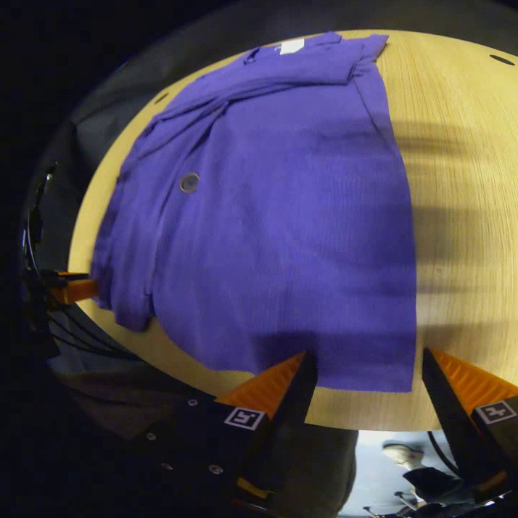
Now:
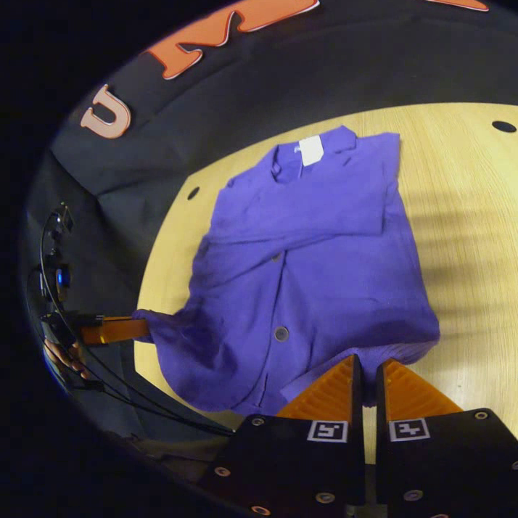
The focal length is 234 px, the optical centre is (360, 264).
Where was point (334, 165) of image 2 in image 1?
[311, 50]
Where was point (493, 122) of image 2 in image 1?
[490, 55]
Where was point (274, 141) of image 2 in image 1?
[258, 48]
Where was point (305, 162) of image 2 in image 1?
[281, 52]
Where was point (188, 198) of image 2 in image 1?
[155, 103]
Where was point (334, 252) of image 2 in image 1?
[283, 97]
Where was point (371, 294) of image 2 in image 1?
[315, 125]
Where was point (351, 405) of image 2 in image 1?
on the gripper
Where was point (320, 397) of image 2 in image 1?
on the gripper
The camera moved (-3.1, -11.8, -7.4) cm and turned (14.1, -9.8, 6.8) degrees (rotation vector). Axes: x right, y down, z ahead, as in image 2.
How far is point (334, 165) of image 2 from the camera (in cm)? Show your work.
In image 1: (311, 50)
Lens distortion: too large to triangulate
Estimated depth ~ 38.6 cm
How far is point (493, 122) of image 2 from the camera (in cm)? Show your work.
In image 1: (490, 55)
Lens distortion: too large to triangulate
Estimated depth ~ 35.2 cm
